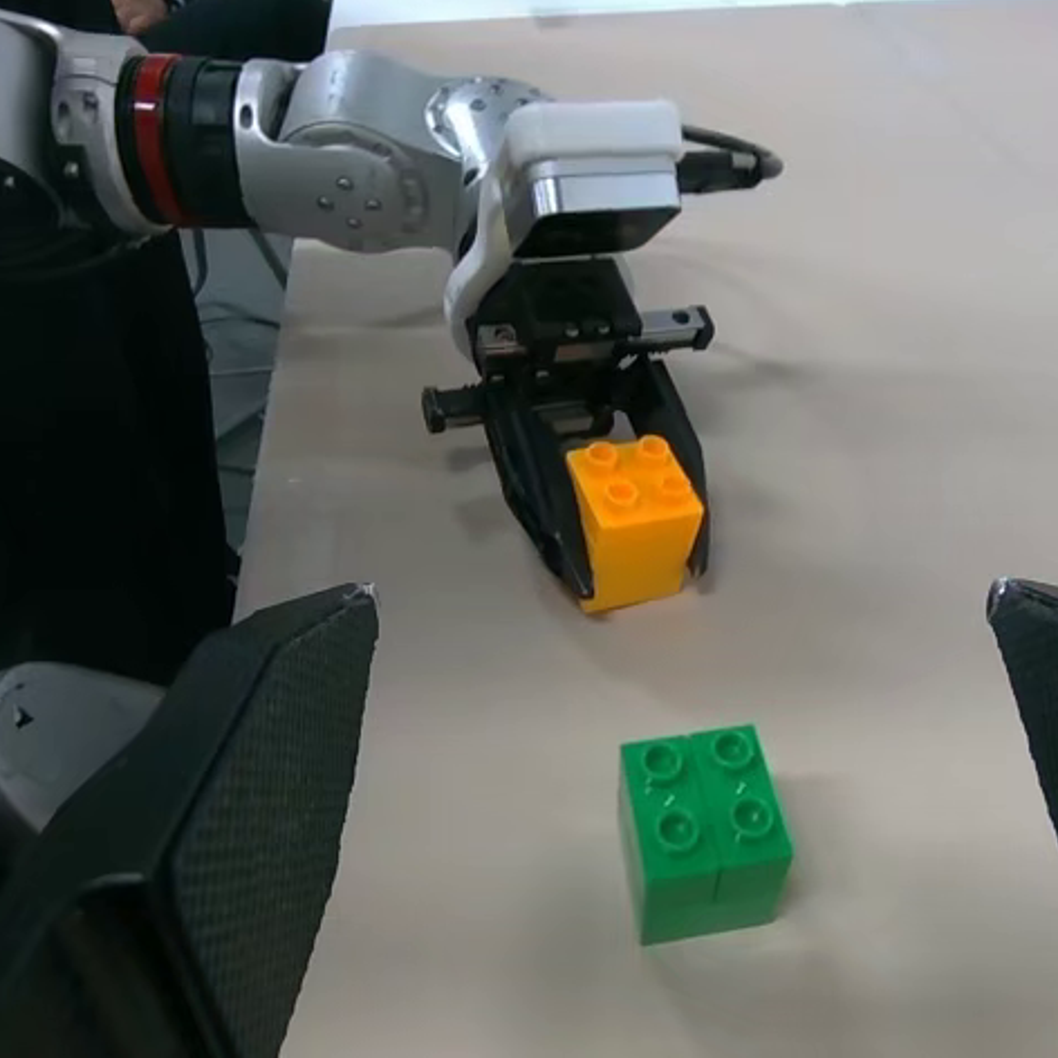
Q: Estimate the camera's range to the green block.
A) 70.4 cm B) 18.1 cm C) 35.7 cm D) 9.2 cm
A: B)
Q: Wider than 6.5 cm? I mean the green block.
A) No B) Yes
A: A)
